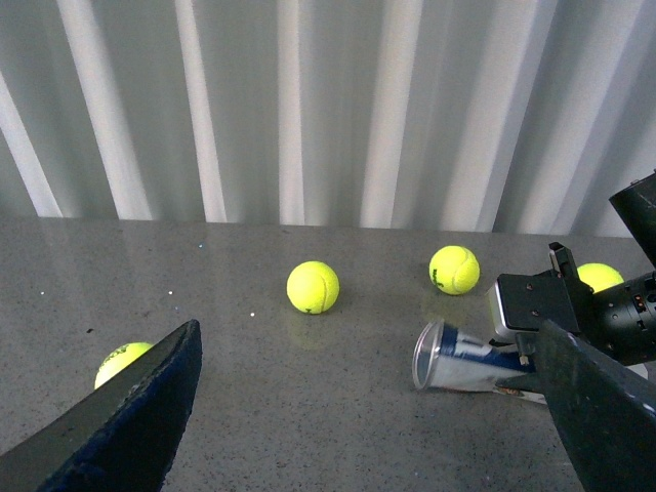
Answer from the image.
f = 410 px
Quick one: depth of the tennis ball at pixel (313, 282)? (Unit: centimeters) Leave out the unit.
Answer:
50.4
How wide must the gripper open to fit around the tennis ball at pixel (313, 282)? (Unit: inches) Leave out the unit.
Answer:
2.6
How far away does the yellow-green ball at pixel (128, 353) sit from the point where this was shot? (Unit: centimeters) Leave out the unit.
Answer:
38.2
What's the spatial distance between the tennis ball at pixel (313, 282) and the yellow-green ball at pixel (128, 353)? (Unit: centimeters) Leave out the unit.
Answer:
21.7
